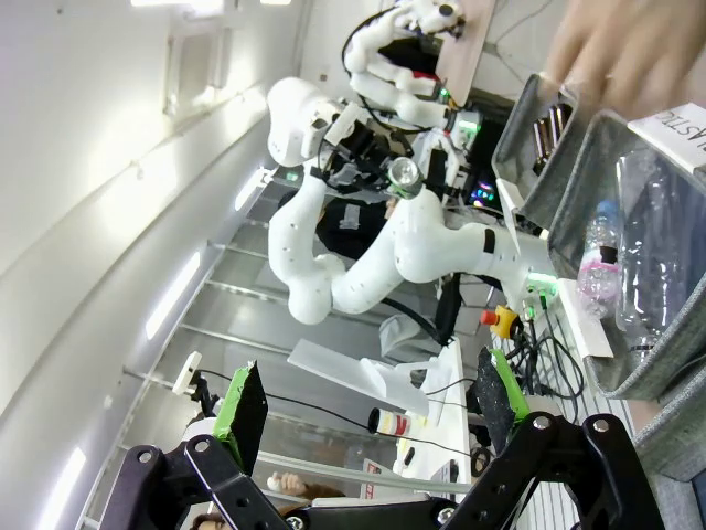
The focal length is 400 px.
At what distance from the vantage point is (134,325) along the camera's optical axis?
258.8 centimetres

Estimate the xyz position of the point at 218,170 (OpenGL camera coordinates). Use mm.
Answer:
(-1307, 947, -3508)

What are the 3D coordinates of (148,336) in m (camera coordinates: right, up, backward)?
(-1.614, -0.491, -2.757)

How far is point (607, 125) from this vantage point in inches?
15.00

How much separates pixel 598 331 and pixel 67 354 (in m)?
2.506

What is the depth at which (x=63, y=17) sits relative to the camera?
118.6 centimetres

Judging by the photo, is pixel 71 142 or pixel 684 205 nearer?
pixel 684 205

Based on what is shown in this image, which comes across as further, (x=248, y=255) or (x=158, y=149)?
(x=248, y=255)

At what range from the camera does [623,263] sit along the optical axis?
35.9 cm

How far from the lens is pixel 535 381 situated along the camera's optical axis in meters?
0.798

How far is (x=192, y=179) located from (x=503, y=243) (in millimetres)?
2852

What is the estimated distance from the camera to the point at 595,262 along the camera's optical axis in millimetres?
390

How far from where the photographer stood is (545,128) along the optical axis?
633 millimetres

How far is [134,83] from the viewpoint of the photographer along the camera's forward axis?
1.935m

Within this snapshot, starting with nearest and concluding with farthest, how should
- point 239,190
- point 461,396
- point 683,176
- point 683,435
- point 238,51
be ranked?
point 683,435 < point 683,176 < point 461,396 < point 238,51 < point 239,190

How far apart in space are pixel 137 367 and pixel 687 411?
3035mm

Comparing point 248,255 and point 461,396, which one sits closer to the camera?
point 461,396

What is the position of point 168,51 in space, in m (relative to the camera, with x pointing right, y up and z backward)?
(-1.254, 1.450, -2.146)

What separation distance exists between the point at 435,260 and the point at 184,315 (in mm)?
2771

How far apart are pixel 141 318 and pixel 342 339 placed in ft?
5.421

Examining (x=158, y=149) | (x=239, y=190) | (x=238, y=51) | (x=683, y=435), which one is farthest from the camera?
(x=239, y=190)

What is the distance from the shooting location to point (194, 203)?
3188 mm

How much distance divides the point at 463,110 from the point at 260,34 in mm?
2834
